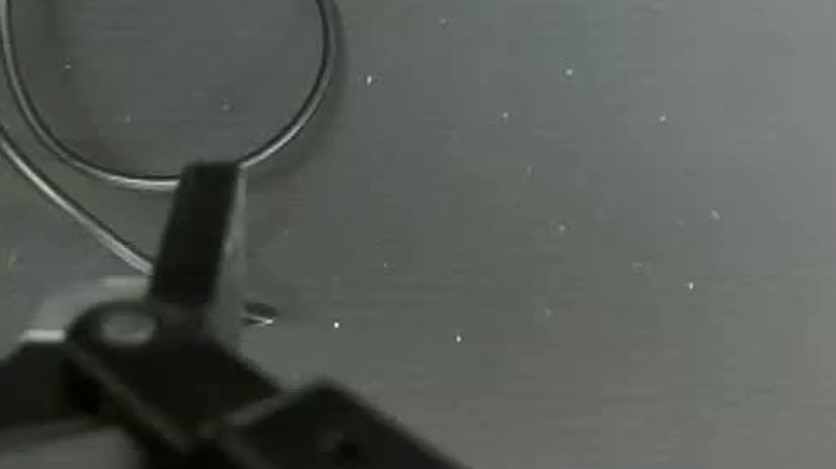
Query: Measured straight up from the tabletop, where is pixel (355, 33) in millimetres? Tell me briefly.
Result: Pixel (355, 33) is 0 millimetres above the tabletop.
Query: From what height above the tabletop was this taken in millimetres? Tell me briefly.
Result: The camera is 432 millimetres above the tabletop.
